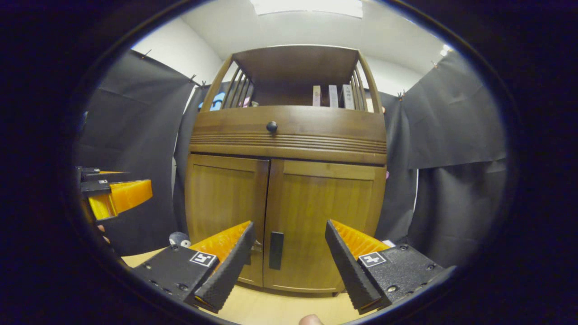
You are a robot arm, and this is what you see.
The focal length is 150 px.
Q: need distance the surface at <395, 241> to the surface at <166, 167>
Report lengths in millimetres.
A: The distance is about 1842 millimeters.
Q: Estimate how far from the lens the surface at <395, 241> is. Report lengths in millimetres.
A: That's 777 millimeters.
Q: Tell me the distance from the camera to the surface at <223, 263>. Report lengths in millimetres.
A: Close to 65 millimeters.
Q: What's the 3D distance the surface at <256, 71> to the surface at <379, 130> (millimetres)?
A: Just about 750 millimeters.
Q: In terms of distance to the camera, which is greater: the surface at <166, 167> or the surface at <334, 152>?
A: The surface at <166, 167>, it's more distant.
Q: Find the distance between the surface at <256, 71> and the camera. Report lengths in millimetres.
A: Around 658 millimeters.
Q: Give me the range from the camera to the surface at <328, 126>. Report lengths in millimetres.
A: The depth is 323 millimeters.
Q: Estimate the distance from the camera to the surface at <379, 130>. Report lengths in millimetres.
A: 305 millimeters from the camera.
